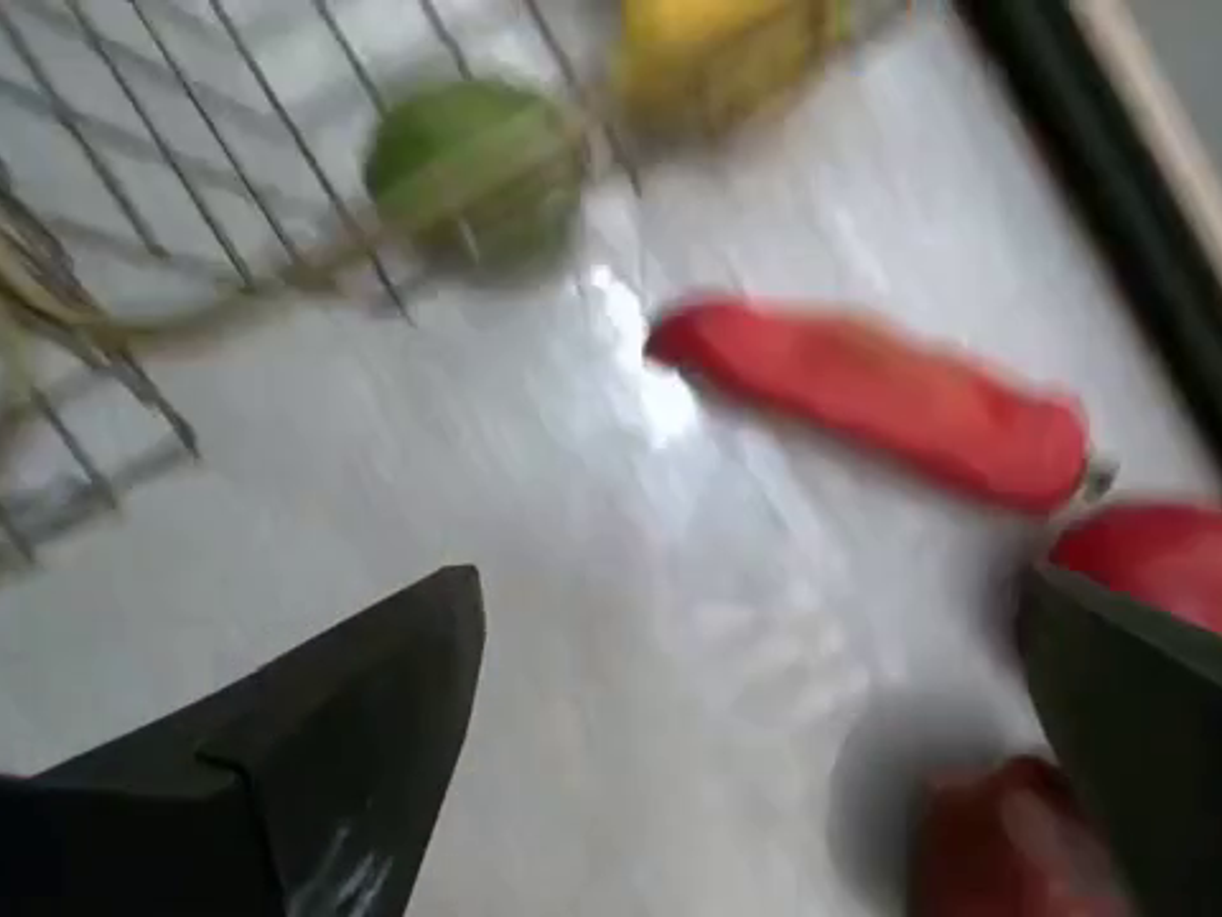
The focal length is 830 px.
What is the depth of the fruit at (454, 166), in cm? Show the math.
Physical size ≈ 5.4 cm
Edge pixels: (371, 150), (578, 192)
Apparent size = √((578 − 371)² + (192 − 150)²) = 211 px
Depth = focal length × physical size ÷ apparent size = 830 × 5.4 ÷ 211 = 21.2 cm
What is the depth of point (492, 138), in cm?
20.7
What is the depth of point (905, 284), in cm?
25.8
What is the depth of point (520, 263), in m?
0.25
